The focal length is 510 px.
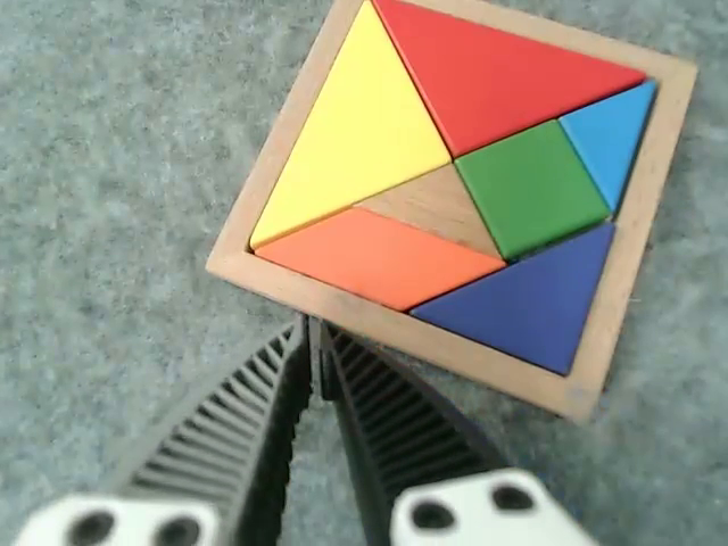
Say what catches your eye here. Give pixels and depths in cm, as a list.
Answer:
- square wooden tray (455,349): 14.6 cm

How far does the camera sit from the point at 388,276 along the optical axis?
0.15 meters

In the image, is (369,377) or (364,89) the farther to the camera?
(364,89)

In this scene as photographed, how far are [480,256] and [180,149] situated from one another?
0.11 meters

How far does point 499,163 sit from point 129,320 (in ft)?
0.41

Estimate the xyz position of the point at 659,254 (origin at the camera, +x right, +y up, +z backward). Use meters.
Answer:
(0.090, 0.006, -0.156)

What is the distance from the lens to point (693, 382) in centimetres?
14.7

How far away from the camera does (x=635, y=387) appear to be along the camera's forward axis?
0.15 m

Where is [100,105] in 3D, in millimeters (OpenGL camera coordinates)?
(-94, 61, -185)

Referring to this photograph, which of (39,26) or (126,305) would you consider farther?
(39,26)

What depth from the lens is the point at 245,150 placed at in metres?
0.17

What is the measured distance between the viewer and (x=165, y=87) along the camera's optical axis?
18.5 centimetres

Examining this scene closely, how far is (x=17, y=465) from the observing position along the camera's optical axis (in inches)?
6.21

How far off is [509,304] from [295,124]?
0.288ft

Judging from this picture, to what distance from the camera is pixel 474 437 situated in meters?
0.09

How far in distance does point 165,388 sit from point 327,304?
0.06 meters

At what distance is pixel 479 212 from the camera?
0.15m

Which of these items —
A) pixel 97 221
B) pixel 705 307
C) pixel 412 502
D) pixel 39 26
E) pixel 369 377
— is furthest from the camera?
pixel 39 26
